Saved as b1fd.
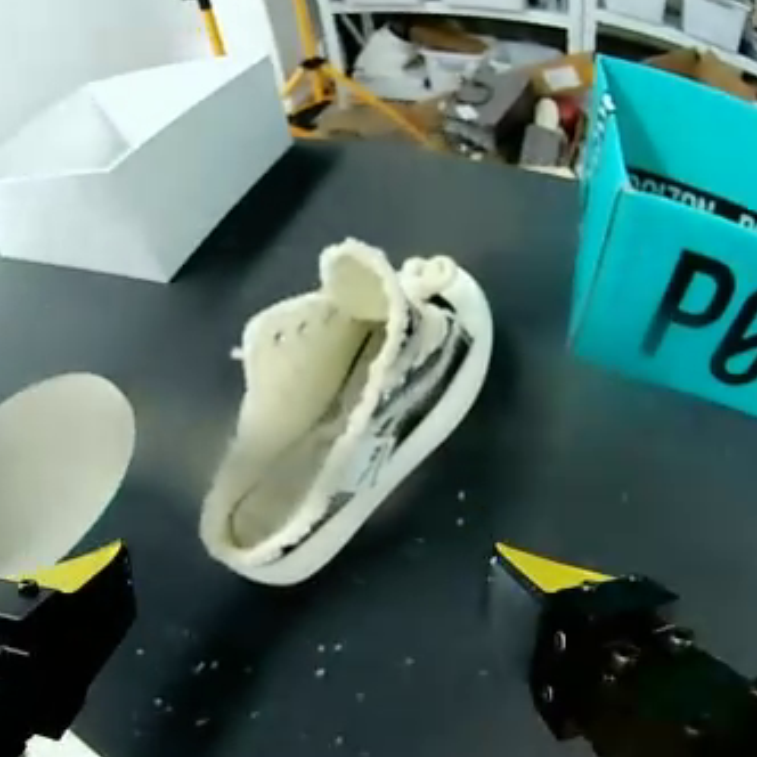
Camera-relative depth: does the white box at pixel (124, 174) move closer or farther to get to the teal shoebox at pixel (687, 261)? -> Closer.
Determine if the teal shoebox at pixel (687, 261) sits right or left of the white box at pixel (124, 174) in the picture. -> Right.
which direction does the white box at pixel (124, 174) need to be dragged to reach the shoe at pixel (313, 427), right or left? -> Right.
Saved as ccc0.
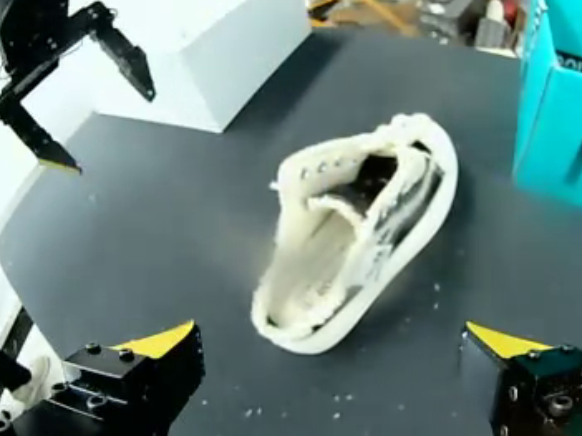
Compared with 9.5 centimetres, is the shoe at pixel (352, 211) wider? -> Yes.
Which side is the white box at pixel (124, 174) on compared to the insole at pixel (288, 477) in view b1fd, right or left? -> Left.
